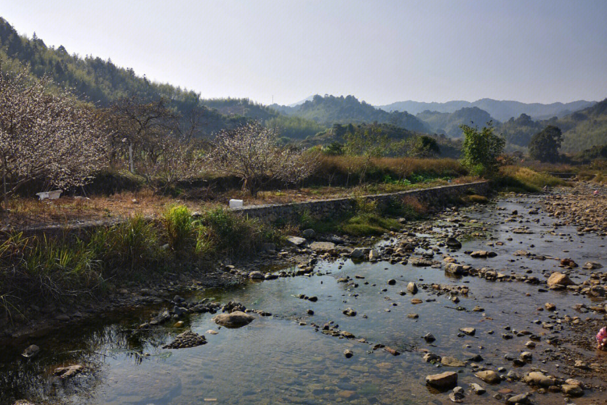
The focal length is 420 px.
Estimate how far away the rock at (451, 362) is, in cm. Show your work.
Edges: (440, 360), (465, 363)
Physical size ≈ 34.7 cm
Size in the image = √((465 - 440)² + (363 - 360)²) = 25 px
Depth = focal length × physical size / size in the image = 420 × 34.7 / 25 = 583.0 cm
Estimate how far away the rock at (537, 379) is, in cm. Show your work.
Edges: (524, 376), (554, 382)
Physical size ≈ 38.6 cm
Size in the image = √((554 - 524)² + (382 - 376)²) = 31 px
Depth = focal length × physical size / size in the image = 420 × 38.6 / 31 = 523.0 cm
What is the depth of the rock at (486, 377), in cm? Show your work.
Edges: (475, 375), (500, 375)
Physical size ≈ 31.4 cm
Size in the image = 500 - 475 = 25 px
Depth = focal length × physical size / size in the image = 420 × 31.4 / 25 = 527.5 cm
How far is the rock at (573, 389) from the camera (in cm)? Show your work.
Edges: (561, 389), (583, 391)
Physical size ≈ 26.8 cm
Size in the image = √((583 - 561)² + (391 - 389)²) = 22 px
Depth = focal length × physical size / size in the image = 420 × 26.8 / 22 = 511.6 cm
